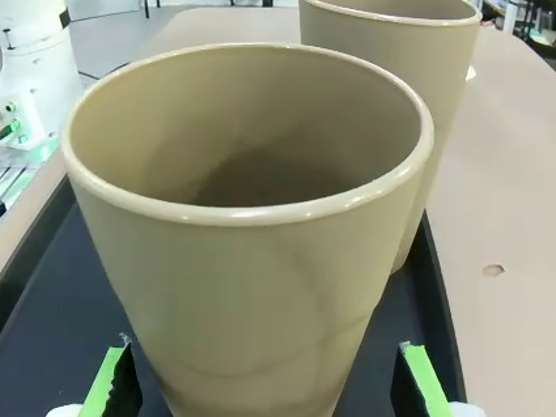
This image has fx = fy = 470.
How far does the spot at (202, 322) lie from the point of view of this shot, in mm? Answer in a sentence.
The distance between the camera and the spot at (202, 322) comes out to 96 millimeters.

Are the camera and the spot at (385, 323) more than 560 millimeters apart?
no

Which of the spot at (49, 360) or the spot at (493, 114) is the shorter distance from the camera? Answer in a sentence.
In the comparison between the spot at (49, 360) and the spot at (493, 114), the closer to the camera is the spot at (49, 360).

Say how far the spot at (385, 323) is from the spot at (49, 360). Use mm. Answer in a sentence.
The spot at (385, 323) and the spot at (49, 360) are 186 millimeters apart.

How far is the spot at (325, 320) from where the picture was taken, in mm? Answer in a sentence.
In camera coordinates, the spot at (325, 320) has a depth of 100 millimeters.

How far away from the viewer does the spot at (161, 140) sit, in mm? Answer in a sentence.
The spot at (161, 140) appears at a camera distance of 142 millimeters.

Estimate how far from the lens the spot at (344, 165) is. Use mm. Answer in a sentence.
From the viewpoint of this photo, the spot at (344, 165) is 143 millimeters away.

